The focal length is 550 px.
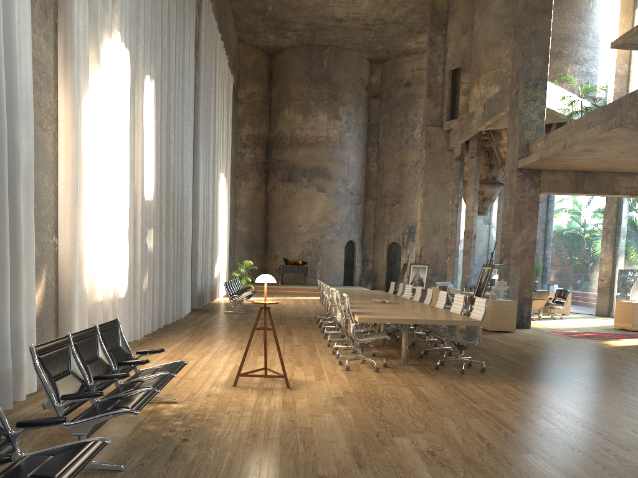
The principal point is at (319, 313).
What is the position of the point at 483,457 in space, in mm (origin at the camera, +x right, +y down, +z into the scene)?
(1252, 1101, 4158)

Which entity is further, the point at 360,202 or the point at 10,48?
the point at 360,202

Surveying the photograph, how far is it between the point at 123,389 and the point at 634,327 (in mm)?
13140

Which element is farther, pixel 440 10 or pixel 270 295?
pixel 270 295

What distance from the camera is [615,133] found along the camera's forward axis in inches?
374

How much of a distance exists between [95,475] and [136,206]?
236 inches

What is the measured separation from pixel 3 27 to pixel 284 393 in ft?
13.9

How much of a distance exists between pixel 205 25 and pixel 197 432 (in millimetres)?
13732

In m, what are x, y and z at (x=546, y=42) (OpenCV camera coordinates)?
(5.33, -6.36, 12.85)

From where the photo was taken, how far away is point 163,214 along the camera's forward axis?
10.3m

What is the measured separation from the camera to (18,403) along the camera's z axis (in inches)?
206

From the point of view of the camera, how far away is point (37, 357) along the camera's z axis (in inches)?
142

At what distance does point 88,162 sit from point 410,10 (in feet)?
63.9

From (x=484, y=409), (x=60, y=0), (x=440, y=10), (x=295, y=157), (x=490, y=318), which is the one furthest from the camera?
(x=295, y=157)

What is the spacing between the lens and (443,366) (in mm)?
7956

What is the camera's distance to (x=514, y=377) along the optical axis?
24.0 ft

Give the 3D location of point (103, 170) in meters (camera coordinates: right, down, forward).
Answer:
(-2.81, -1.86, 7.14)

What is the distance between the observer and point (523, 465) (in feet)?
13.2

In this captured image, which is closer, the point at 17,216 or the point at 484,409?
the point at 17,216

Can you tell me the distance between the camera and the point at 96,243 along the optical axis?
678 cm

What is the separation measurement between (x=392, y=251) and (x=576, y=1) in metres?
13.8

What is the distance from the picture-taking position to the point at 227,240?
21411 mm

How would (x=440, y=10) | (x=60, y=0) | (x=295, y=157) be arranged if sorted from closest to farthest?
(x=60, y=0) → (x=440, y=10) → (x=295, y=157)
